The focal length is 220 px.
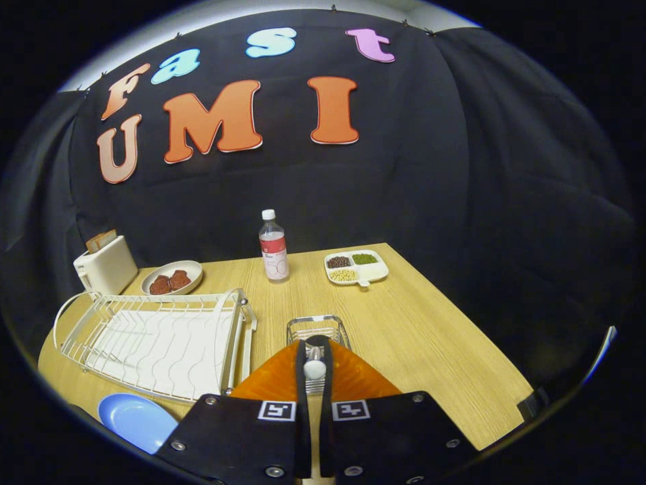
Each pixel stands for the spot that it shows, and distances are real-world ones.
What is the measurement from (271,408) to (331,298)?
374mm

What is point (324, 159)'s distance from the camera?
63.8 cm

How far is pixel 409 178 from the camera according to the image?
2.257ft

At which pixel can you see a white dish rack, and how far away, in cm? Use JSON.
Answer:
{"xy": [160, 340], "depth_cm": 29.2}

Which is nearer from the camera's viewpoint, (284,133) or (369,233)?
(284,133)

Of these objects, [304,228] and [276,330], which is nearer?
[276,330]

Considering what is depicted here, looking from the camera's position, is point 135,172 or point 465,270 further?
point 465,270

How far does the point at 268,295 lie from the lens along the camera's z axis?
44.7 cm

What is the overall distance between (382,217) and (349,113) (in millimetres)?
415

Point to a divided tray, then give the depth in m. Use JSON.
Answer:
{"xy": [356, 268], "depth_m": 0.510}

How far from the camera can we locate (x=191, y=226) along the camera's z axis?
25.72 inches

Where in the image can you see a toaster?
(106,264)

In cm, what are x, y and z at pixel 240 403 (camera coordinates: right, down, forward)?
(-3.1, 7.2, 6.0)

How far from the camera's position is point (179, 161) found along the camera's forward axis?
0.56 m

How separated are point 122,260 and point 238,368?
1.807 feet

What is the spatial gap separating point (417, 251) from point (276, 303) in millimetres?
599

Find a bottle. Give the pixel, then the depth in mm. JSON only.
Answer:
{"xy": [273, 247], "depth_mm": 458}

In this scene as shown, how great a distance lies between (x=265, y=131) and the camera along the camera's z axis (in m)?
0.57

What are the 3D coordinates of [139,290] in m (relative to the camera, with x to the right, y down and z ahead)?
(-0.524, 0.151, 0.458)

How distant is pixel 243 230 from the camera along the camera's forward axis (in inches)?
27.08

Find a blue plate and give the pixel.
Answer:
[135,418]

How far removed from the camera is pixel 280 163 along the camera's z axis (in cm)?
62.2

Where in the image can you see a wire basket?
(318,330)
